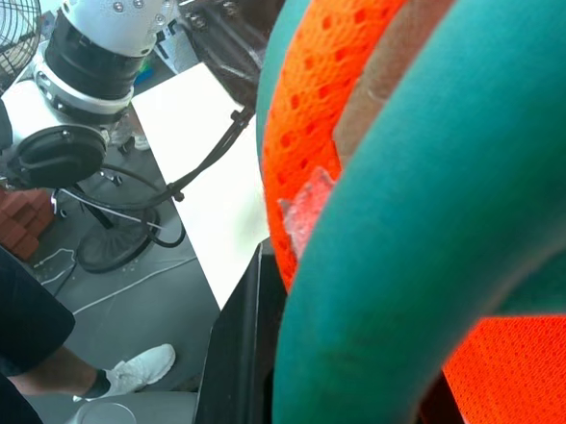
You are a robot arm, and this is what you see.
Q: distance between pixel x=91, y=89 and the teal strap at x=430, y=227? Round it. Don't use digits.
twenty-six centimetres
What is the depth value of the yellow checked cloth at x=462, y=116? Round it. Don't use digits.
yellow checked cloth not found
